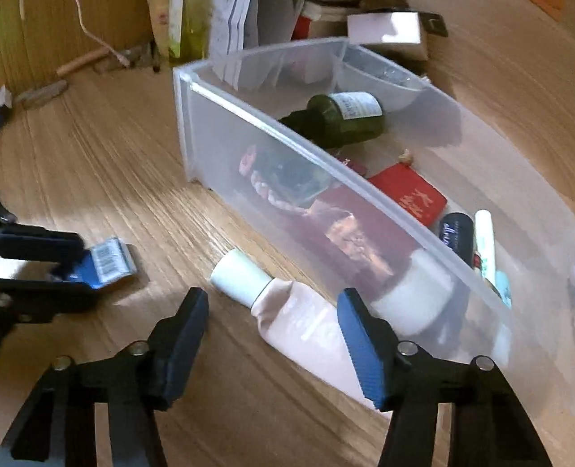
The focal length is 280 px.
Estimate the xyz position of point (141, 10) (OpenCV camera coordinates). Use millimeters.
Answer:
(-206, -326, 261)

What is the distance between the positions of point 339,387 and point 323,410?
1.5 centimetres

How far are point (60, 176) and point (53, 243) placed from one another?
8.5 centimetres

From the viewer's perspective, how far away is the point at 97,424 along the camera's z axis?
82 millimetres

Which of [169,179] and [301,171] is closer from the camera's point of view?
[301,171]

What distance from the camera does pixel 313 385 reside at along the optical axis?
11.6 cm

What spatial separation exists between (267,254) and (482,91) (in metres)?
0.286

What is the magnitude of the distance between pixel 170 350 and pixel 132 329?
0.057 metres

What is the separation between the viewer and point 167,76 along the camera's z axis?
254 millimetres

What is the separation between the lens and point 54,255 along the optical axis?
0.358ft

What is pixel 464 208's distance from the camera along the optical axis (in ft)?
0.684

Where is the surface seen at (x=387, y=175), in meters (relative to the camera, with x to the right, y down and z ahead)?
(0.077, -0.044, 0.200)

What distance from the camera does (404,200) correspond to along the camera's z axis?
18.4 centimetres

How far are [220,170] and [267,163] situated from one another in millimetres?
42

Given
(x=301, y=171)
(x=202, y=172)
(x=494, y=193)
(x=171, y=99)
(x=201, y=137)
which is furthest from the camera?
(x=171, y=99)

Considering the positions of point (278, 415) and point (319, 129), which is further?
point (319, 129)

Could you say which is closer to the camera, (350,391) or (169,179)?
(350,391)

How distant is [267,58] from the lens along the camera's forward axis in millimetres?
144

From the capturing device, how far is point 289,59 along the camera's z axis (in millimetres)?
158

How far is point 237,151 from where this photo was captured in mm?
120

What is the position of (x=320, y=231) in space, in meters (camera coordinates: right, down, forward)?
(0.014, -0.001, 0.116)

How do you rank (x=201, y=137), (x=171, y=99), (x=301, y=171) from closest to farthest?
(x=301, y=171)
(x=201, y=137)
(x=171, y=99)

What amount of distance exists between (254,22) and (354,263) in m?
0.216
